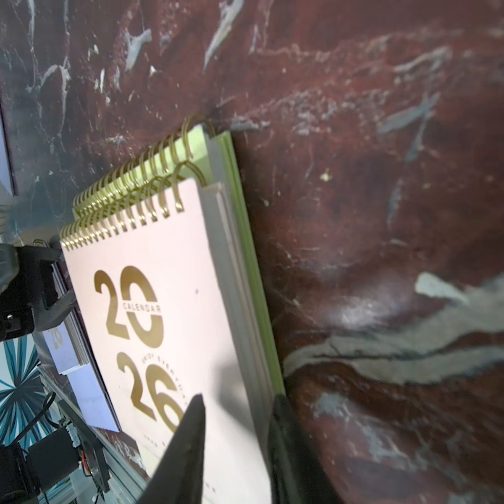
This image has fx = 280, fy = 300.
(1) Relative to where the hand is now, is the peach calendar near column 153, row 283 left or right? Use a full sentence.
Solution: The side of the gripper that the peach calendar near column 153, row 283 is on is the left.
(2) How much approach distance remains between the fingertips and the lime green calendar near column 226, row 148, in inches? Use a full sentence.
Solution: Ignoring sideways offset, the lime green calendar near column 226, row 148 is ahead of the fingertips along the approach axis by 1.7 in.
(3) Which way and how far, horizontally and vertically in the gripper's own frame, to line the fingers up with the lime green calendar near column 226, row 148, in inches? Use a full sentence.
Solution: The sideways and vertical offset from the gripper's axis to the lime green calendar near column 226, row 148 is 0.2 in to the left and 2.8 in up.
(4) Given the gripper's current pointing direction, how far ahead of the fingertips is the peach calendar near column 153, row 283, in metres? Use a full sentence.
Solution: To be level with the peach calendar near column 153, row 283, the gripper must still advance 0.034 m.
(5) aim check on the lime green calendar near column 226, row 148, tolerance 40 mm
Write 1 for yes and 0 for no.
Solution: 0
